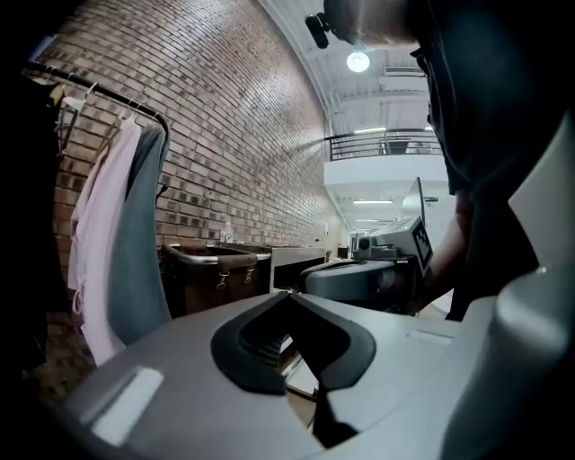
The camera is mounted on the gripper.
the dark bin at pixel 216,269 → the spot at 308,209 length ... 79.5 inches.
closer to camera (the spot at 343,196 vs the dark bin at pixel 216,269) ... The dark bin at pixel 216,269.
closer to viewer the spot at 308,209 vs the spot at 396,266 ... The spot at 396,266.
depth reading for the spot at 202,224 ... 28.2 inches.
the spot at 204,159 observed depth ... 27.3 inches.
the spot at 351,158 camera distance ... 109.3 inches.
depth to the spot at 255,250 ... 23.1 inches.
